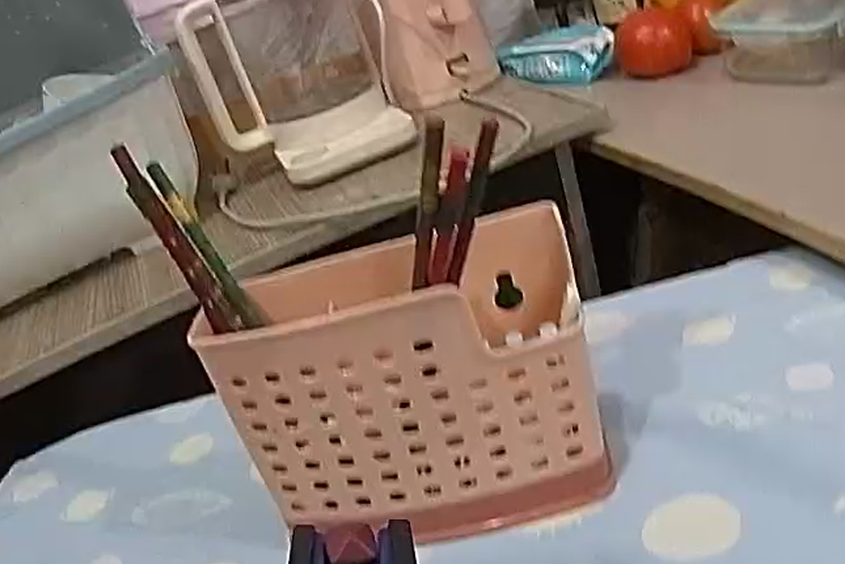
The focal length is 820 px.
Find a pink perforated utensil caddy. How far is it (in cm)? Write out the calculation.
Location: (381, 402)
Endpoints: (241, 437), (588, 347)
Apparent size = sqrt((588 - 241)^2 + (437 - 347)^2) = 358 px
True size: about 17.8 cm
Depth = focal length * true size / apparent size = 820 * 17.8 / 358 = 40.8 cm
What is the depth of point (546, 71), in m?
0.90
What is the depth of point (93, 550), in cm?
50.9
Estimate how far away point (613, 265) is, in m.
0.92
